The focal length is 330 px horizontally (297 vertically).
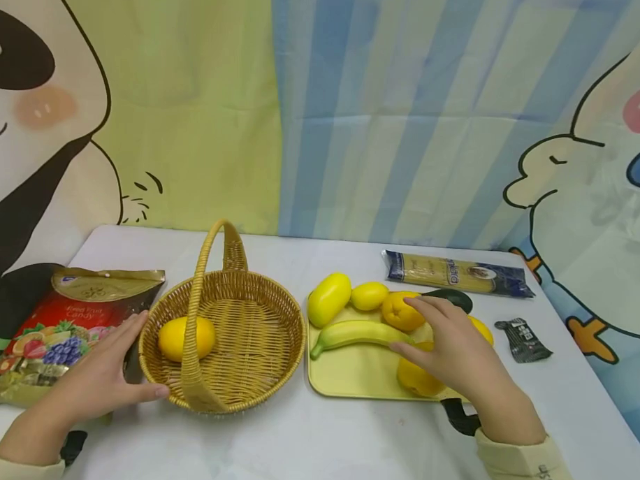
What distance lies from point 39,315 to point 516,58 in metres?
0.891

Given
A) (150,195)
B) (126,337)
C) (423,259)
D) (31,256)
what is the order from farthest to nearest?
1. (423,259)
2. (150,195)
3. (31,256)
4. (126,337)

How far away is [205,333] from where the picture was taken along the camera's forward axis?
1.628 ft

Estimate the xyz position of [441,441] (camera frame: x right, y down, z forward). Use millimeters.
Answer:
(176, 329, 505)

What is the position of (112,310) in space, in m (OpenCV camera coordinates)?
(-0.361, 0.138, 0.532)

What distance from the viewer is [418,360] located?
443 millimetres

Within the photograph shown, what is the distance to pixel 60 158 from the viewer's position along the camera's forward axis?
54.6 cm

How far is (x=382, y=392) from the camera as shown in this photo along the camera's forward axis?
0.534 metres

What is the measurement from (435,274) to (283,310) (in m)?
0.337

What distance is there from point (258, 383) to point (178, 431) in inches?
5.22

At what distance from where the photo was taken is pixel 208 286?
58.6 cm

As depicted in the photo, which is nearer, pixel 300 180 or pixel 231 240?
pixel 231 240

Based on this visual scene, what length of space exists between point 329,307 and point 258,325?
13.4 cm

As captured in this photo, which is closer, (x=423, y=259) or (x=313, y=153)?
(x=313, y=153)

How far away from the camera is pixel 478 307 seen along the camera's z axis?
2.249 feet

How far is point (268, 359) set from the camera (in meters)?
0.538

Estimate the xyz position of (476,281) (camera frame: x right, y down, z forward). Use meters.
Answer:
(0.317, 0.093, 0.712)

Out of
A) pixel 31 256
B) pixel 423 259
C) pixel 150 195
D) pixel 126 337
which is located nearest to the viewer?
pixel 126 337

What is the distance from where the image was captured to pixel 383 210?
0.729 metres

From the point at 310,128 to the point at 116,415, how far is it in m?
0.573

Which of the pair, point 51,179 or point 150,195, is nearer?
point 51,179

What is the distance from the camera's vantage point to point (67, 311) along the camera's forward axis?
1.663 ft

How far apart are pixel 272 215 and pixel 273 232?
63 mm
